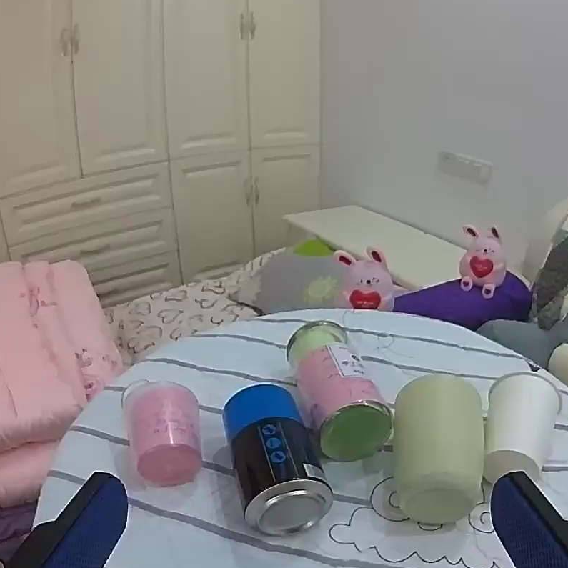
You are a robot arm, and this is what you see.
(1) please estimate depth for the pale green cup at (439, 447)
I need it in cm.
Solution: 30.1 cm
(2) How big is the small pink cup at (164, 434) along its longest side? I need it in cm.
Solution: 8.9 cm
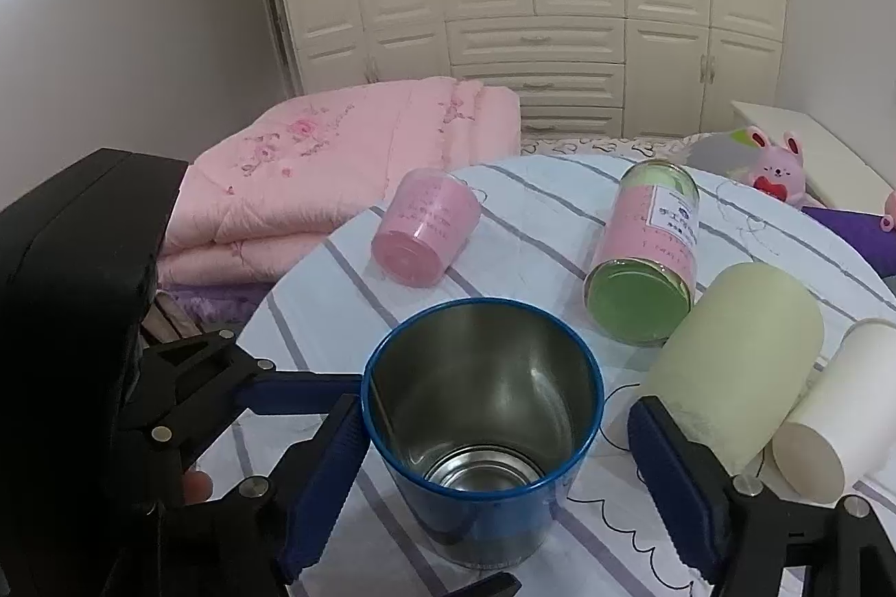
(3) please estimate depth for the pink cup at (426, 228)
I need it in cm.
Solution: 27.8 cm
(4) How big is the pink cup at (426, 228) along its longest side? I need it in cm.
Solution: 8.7 cm
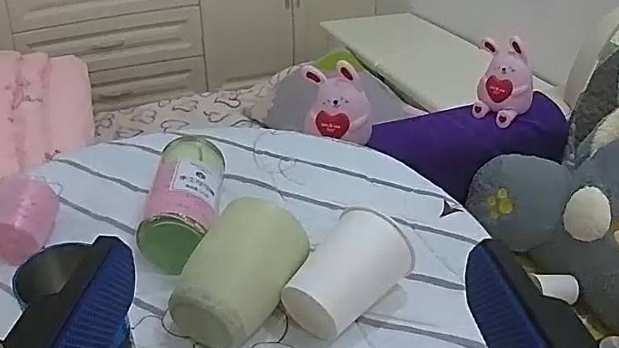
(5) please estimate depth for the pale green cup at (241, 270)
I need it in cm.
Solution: 35.7 cm
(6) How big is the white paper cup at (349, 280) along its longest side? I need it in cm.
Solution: 10.4 cm
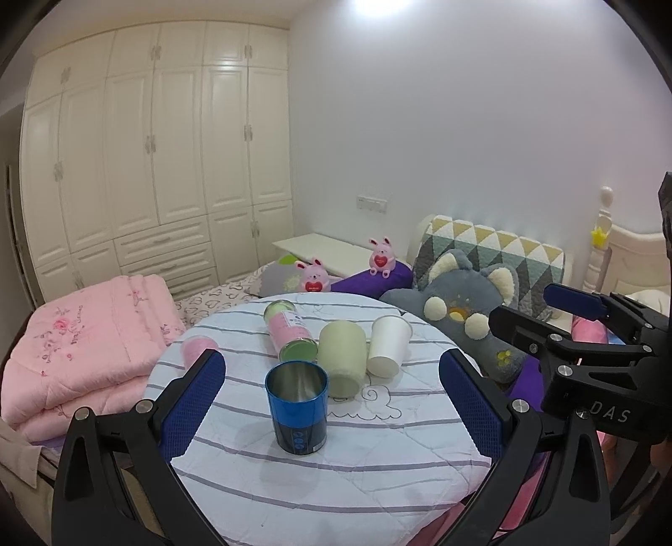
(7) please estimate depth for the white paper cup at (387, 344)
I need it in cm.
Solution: 38.0 cm
